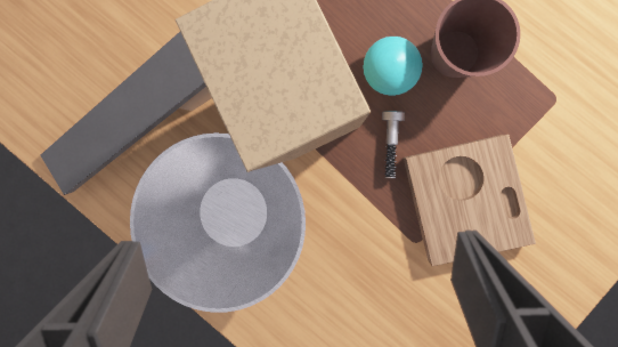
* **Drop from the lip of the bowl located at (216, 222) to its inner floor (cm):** 6.3
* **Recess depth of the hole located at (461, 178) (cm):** 1.1
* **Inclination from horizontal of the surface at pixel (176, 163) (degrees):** 57
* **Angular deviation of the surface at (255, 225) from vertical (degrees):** 89
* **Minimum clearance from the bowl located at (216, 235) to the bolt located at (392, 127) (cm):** 9.6
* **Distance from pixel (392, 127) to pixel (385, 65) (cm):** 6.8
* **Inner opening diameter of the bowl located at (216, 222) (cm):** 15.6
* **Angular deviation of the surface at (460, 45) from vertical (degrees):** 90
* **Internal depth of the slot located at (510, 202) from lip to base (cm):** 0.9
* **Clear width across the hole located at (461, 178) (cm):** 4.3
